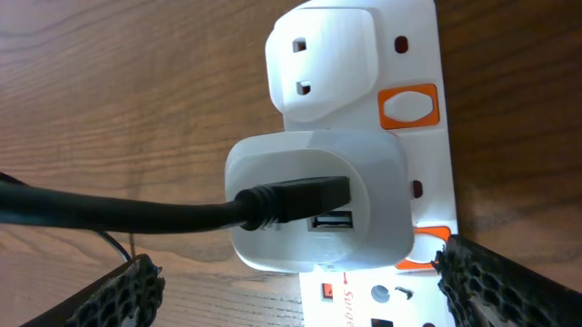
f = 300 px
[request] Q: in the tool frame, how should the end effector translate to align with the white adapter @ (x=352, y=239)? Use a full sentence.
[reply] You point straight at the white adapter @ (x=352, y=239) after moving 1.9 cm to the right and 1.4 cm up.
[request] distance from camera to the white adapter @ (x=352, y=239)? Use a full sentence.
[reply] From the look of it, the white adapter @ (x=352, y=239) is 8.8 cm from the camera.
